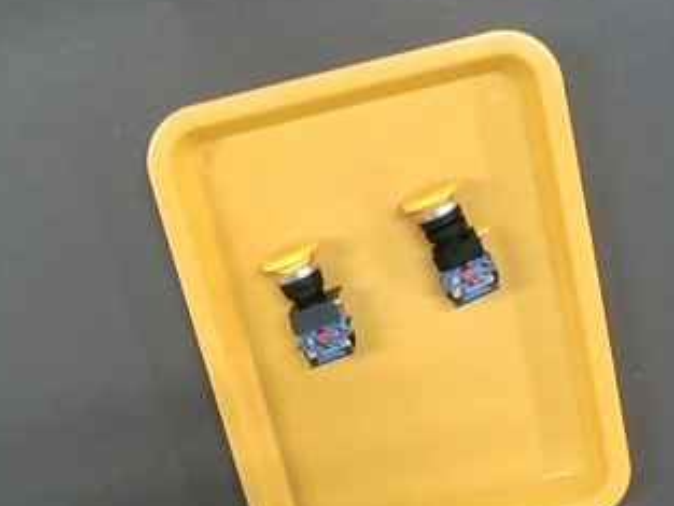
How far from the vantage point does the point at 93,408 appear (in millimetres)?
608

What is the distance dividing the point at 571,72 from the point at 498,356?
19.3cm

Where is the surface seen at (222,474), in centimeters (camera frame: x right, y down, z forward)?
(-8.4, 16.4, 60.8)

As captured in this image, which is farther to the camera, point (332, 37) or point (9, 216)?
point (9, 216)

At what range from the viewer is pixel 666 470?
577 millimetres

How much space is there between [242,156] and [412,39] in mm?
133

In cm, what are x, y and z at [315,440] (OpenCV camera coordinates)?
(-1.5, 13.5, 59.4)

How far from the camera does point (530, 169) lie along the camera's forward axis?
54.5 centimetres

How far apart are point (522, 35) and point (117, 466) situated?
413 mm

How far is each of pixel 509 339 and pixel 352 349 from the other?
0.11m

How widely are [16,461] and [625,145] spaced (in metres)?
0.49

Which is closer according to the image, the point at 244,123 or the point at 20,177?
the point at 244,123

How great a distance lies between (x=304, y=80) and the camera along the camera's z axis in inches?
20.49

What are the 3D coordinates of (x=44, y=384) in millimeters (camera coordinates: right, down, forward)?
(-213, 96, 607)

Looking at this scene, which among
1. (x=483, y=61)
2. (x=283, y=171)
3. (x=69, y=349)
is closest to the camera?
(x=483, y=61)

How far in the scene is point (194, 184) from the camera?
559 millimetres

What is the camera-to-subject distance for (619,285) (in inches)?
21.86

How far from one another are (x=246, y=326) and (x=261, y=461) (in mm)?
96

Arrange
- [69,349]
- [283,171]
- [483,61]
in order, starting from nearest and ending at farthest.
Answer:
[483,61] → [283,171] → [69,349]

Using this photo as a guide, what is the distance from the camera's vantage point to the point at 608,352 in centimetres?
53.5

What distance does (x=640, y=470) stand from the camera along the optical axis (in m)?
0.58

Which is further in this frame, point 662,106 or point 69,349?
point 69,349

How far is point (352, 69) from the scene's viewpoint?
1.695ft
